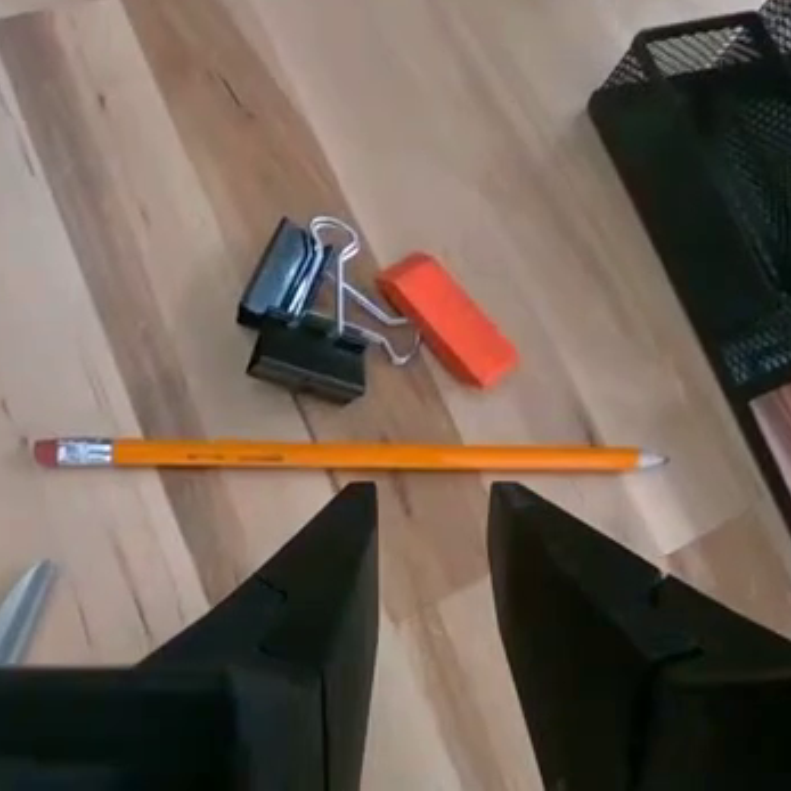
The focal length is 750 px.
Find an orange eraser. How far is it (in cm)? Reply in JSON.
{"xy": [422, 292], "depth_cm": 23.7}
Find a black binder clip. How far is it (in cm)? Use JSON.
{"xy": [306, 359], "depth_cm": 21.7}
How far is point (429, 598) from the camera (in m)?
0.21
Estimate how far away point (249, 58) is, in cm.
26.4
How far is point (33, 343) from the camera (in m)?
0.22
